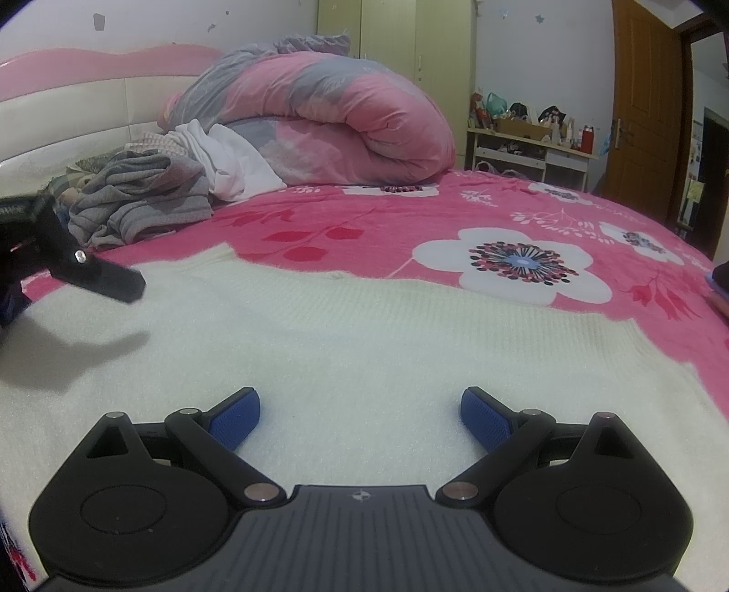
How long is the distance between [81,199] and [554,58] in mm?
2646

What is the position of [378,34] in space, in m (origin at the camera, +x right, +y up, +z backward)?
(0.105, 1.761, -1.619)

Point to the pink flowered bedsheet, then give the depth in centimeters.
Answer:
(455, 214), 54.1 centimeters

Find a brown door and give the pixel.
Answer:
[647, 114]

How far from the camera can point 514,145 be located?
1769 mm

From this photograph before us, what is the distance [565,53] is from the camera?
4.933ft

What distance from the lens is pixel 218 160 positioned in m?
0.562

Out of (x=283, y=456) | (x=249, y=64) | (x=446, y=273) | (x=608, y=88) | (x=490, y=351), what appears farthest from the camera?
(x=608, y=88)

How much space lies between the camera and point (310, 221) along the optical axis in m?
0.488

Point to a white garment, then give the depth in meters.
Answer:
[232, 163], 0.587 meters

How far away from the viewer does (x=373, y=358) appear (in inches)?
6.24

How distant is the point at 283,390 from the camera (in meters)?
0.139

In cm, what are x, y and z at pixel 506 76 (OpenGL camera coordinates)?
(99.7, 162.7, -176.7)

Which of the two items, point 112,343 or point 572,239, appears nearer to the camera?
point 112,343

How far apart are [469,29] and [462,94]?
1.546 feet

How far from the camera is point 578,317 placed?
0.205 m

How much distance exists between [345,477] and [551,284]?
1.063 feet

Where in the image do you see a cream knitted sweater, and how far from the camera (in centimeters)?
(364,337), 17.3 centimeters

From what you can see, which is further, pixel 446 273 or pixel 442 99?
pixel 442 99

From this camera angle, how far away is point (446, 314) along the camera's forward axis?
0.698ft

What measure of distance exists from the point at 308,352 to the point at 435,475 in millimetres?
83
